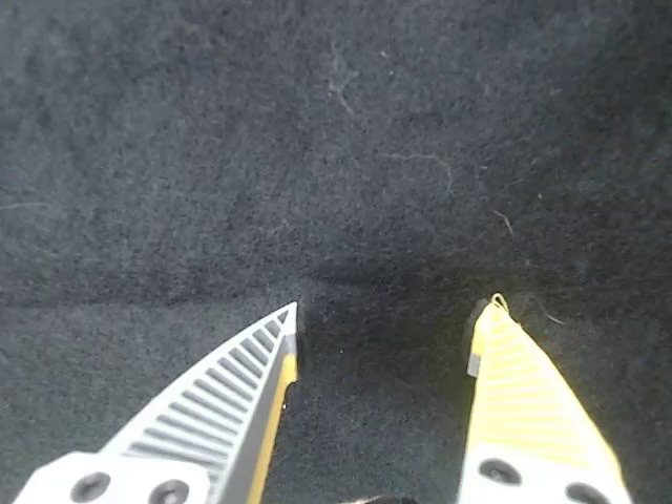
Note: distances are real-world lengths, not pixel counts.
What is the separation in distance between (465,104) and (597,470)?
0.253 feet

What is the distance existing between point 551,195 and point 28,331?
0.147 meters

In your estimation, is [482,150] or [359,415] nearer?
[482,150]

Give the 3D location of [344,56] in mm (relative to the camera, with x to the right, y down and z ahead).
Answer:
(5, -43, 109)

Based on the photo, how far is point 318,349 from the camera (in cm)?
13.3

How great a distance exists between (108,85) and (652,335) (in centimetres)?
15.1

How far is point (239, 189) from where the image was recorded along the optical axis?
121mm

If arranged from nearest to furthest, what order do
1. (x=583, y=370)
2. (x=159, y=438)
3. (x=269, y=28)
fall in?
(x=159, y=438) → (x=269, y=28) → (x=583, y=370)

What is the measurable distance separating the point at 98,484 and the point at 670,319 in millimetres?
135

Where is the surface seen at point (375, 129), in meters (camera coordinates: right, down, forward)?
(0.012, -0.028, 0.113)

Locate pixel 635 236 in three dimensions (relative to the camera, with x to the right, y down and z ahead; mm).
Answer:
(76, -2, 117)

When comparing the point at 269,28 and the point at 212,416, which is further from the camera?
the point at 269,28

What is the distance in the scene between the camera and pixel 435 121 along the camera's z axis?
0.112 meters

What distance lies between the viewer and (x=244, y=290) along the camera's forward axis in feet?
0.427

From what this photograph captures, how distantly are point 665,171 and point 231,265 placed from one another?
108 mm

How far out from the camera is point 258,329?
0.370 ft

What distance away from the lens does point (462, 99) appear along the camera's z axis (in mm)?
110

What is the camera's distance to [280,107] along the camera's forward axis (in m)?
0.113

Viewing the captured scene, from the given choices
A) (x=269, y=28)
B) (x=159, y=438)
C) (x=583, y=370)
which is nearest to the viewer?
(x=159, y=438)

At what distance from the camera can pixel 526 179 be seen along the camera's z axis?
115 millimetres

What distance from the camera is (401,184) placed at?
0.384 feet
